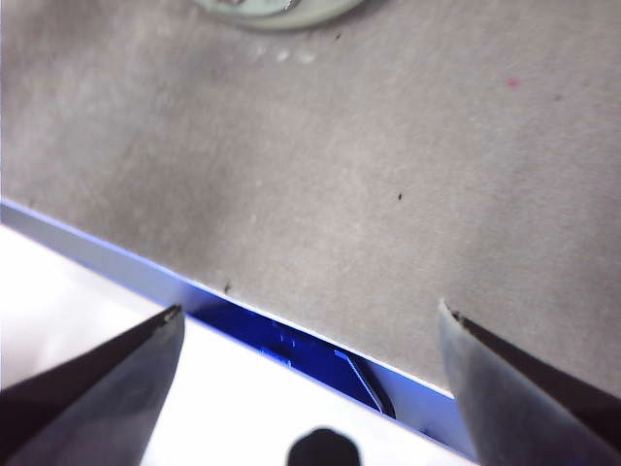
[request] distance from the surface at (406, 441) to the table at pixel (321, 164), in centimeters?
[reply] ~22.7 centimeters
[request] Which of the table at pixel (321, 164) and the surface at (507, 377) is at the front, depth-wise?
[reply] The surface at (507, 377)
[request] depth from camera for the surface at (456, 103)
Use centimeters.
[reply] ~36.8 centimeters
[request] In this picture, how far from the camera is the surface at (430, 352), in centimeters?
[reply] ~32.6 centimeters
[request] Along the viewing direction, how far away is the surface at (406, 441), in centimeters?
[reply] ~31.9 centimeters
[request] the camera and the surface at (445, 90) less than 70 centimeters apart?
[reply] Yes
